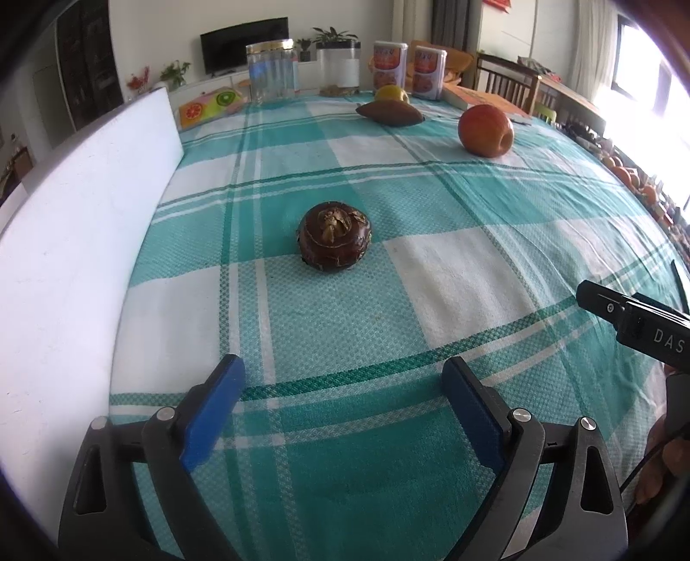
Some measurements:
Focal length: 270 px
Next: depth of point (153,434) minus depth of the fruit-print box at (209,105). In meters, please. I'd say -0.275 m.
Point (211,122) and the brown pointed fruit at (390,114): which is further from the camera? I'd go with point (211,122).
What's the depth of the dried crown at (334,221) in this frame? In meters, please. 0.140 m.
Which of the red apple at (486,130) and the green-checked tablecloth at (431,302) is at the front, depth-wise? Should be the green-checked tablecloth.
